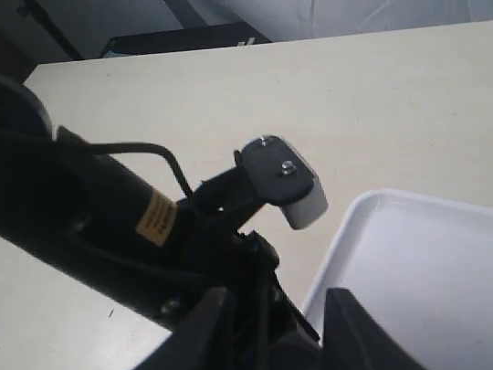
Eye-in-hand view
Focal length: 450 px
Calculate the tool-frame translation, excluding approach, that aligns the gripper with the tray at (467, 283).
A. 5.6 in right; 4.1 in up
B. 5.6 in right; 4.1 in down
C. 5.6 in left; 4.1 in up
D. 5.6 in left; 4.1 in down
B
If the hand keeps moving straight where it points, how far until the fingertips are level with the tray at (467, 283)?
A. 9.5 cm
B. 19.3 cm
B
